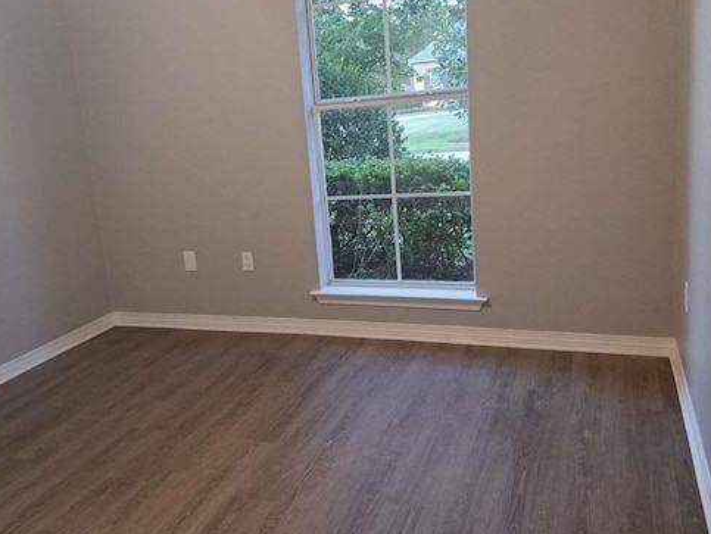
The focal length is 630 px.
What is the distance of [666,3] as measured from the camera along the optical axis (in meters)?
2.56

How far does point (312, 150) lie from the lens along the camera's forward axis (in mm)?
3269

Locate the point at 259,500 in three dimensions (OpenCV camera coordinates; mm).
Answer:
(-310, 753, 2040)

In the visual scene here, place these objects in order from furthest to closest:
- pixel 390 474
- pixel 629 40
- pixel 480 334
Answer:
pixel 480 334
pixel 629 40
pixel 390 474

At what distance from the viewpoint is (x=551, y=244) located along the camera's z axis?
297 cm

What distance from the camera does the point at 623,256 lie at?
2.87 metres

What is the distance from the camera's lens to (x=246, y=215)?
345 centimetres

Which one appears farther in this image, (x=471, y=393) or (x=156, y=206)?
(x=156, y=206)

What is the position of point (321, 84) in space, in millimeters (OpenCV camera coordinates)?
(-178, -953, 3248)

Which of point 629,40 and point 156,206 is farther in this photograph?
point 156,206

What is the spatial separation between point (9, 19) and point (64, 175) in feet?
2.80

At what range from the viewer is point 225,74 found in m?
3.26

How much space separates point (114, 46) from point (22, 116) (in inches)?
25.1

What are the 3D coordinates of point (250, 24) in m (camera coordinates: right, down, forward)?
(-0.53, -1.24, 3.14)

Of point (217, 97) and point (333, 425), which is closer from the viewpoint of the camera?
point (333, 425)

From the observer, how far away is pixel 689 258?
2.35 m

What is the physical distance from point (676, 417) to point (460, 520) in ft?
3.30

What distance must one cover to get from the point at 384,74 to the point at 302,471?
1929 mm

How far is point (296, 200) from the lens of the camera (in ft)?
10.9

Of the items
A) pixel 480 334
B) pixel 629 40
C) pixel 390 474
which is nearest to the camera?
pixel 390 474

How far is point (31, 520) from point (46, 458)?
15.9 inches

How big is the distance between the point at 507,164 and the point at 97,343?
2469mm

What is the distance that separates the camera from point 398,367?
2.99 metres
